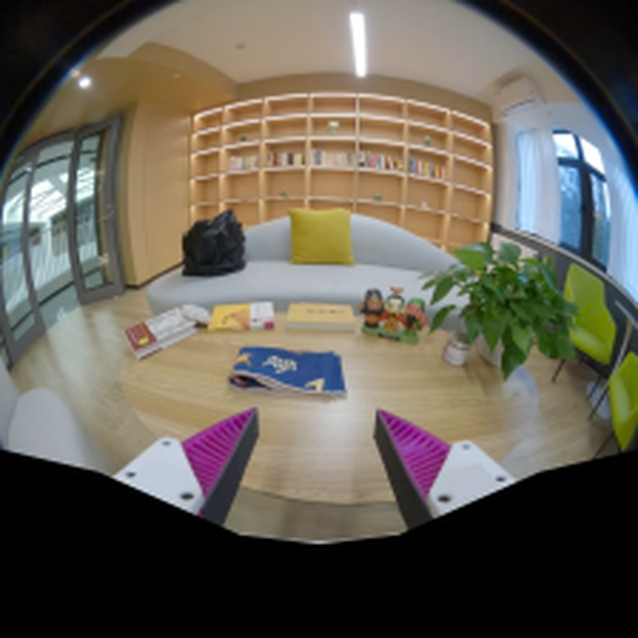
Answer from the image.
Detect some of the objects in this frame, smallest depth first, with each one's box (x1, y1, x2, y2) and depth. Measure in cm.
book: [228, 347, 347, 396], 51.6 cm
book: [125, 308, 197, 359], 57.8 cm
colorful figurine toy: [359, 288, 427, 345], 70.2 cm
book: [285, 302, 356, 330], 74.6 cm
book: [208, 302, 273, 330], 76.3 cm
black bag: [182, 208, 245, 276], 121.6 cm
yellow pillow: [288, 208, 353, 265], 151.8 cm
grey sofa: [148, 214, 464, 319], 161.6 cm
wooden bookshelf: [191, 91, 493, 251], 245.1 cm

